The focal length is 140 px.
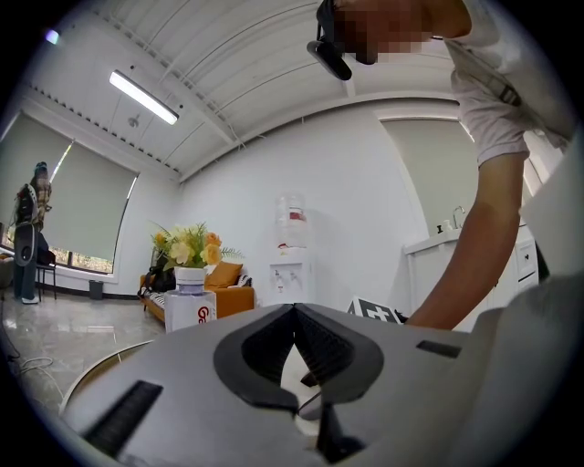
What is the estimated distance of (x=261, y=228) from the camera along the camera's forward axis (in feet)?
4.934

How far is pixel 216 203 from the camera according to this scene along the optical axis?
199.6cm

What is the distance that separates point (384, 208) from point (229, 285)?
1.621 meters

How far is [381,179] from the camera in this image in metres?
1.115

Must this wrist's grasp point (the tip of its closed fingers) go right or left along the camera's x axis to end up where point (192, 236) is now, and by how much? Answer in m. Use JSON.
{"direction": "left", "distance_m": 0.236}

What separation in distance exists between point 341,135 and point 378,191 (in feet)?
2.891

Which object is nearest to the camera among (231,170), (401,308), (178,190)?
(401,308)

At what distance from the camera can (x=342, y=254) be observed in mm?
1104

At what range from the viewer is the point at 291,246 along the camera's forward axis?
102.6cm

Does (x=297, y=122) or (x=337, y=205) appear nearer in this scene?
(x=337, y=205)

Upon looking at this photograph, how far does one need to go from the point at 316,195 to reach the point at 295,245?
59.7cm

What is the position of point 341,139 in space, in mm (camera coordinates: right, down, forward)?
(581, -1118, 1399)

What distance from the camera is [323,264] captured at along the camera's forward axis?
3.753 ft

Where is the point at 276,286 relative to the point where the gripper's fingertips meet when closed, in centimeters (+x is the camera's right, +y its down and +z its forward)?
(-12.8, 33.4, 83.5)

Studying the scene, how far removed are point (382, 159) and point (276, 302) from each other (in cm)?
163.1

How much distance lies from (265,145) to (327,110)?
42.46 inches

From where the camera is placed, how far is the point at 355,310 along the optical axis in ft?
0.492

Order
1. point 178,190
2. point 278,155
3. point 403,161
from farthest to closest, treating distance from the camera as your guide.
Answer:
point 178,190
point 278,155
point 403,161

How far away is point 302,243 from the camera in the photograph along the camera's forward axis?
42.64 inches

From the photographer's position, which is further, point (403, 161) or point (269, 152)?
point (269, 152)

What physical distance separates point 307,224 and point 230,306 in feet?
3.149

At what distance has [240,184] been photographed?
186.9cm

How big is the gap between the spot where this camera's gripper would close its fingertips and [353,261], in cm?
107.7

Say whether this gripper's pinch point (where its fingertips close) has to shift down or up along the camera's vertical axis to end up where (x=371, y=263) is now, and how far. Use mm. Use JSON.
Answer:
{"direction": "down", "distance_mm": 187}

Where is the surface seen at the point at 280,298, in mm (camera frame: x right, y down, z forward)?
(-86, 466, 918)

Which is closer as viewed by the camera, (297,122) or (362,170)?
(362,170)

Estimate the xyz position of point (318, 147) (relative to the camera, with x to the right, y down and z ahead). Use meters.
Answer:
(0.316, -1.038, 1.492)
